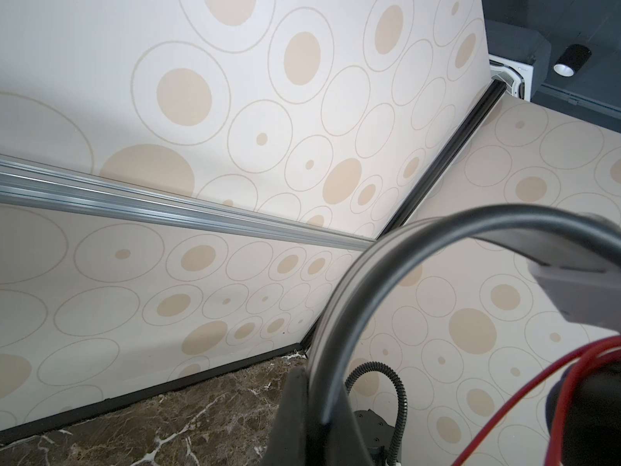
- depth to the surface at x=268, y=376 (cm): 74.0
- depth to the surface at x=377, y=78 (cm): 44.2
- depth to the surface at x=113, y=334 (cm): 44.8
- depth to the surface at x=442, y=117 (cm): 63.5
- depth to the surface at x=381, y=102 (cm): 48.2
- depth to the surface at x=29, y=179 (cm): 24.2
